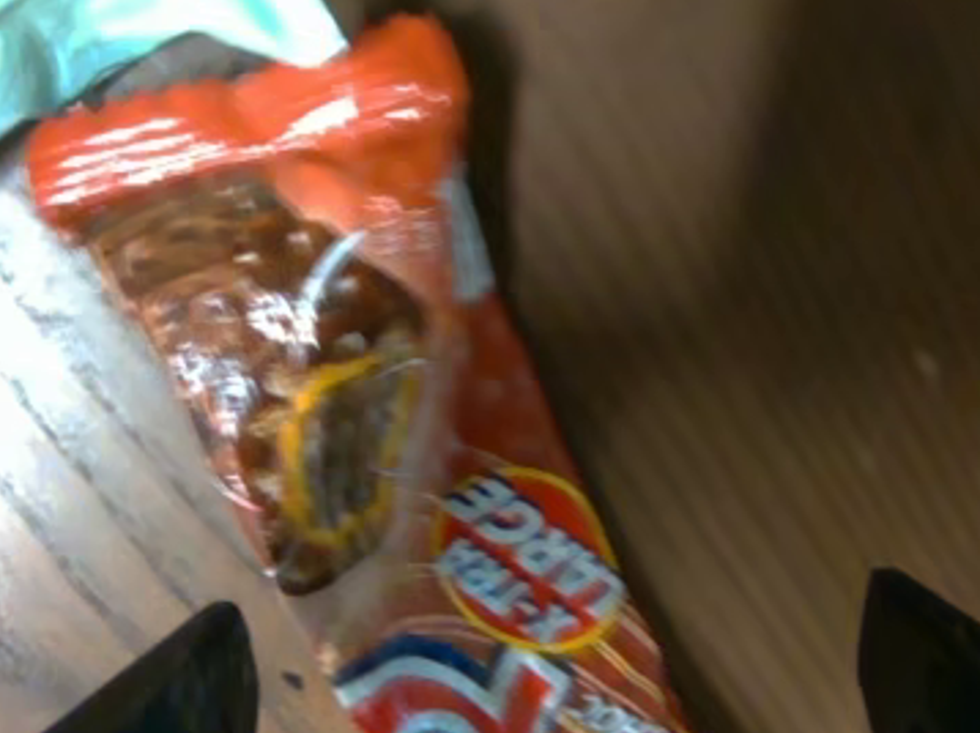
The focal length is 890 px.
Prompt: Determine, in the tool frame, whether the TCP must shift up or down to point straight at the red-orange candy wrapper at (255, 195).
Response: Up

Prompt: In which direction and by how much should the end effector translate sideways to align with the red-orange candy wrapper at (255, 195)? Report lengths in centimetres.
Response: Left 3.0 centimetres

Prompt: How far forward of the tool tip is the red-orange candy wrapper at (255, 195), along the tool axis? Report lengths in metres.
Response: Approximately 0.023 metres

